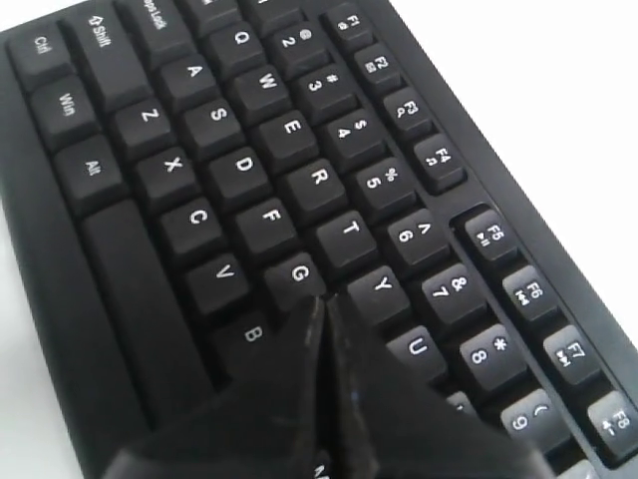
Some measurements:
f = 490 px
* **alignment offset from the gripper's centerline to the keyboard at column 217, row 162 (millimetres; use signs: + is left and up):** [31, 38]
* **remaining stroke from the fingertips to the keyboard at column 217, row 162 (millimetres):** 45
